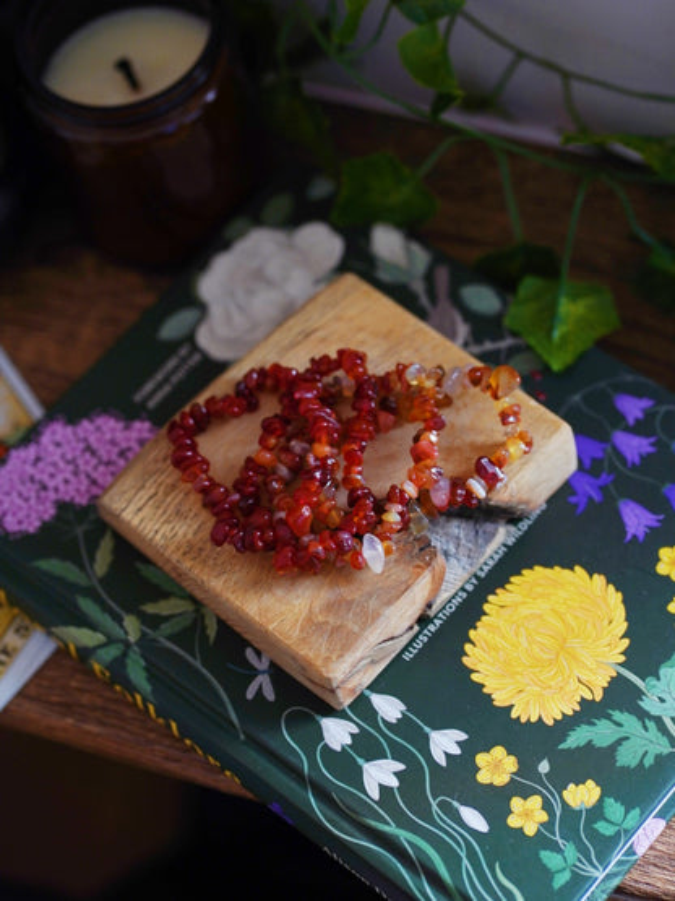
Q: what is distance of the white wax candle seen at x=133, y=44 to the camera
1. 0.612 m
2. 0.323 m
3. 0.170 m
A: 1.
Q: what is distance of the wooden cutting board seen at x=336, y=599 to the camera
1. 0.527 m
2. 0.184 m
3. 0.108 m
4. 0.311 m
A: 1.
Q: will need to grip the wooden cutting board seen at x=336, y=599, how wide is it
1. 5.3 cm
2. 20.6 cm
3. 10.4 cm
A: 3.
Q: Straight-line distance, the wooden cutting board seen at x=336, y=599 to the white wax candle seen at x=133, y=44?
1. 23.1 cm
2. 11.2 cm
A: 1.
